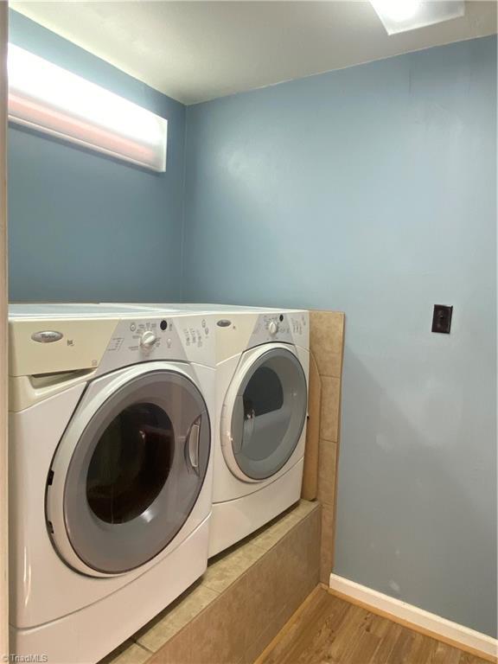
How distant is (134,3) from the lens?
4.98 ft

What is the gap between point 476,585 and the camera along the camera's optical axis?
1.67 meters

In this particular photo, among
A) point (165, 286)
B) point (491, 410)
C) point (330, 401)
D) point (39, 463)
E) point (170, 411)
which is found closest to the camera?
point (39, 463)

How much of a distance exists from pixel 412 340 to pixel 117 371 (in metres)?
1.18

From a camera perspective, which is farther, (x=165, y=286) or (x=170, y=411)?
(x=165, y=286)

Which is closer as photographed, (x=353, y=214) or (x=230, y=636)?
(x=230, y=636)

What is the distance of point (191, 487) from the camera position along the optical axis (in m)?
1.30

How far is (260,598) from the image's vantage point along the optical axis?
5.12ft

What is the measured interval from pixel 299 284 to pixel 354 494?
0.93m

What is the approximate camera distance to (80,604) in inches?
40.4

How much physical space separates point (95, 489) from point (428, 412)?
1237mm

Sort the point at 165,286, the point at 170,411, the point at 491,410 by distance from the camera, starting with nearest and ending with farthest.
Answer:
the point at 170,411, the point at 491,410, the point at 165,286

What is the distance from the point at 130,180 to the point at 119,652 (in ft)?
5.85

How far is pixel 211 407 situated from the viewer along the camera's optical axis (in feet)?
4.50

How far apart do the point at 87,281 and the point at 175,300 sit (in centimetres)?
56

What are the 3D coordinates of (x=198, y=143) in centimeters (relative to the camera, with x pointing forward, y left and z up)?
(236, 26, 97)

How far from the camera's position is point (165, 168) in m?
2.27

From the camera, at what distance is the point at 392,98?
1.80 m

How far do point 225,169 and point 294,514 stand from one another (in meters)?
1.64

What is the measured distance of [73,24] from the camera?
1658mm

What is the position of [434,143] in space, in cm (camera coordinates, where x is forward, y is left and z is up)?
(171, -69, 71)

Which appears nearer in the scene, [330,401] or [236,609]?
[236,609]

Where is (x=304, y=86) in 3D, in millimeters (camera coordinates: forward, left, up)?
(2014, -246, 1084)
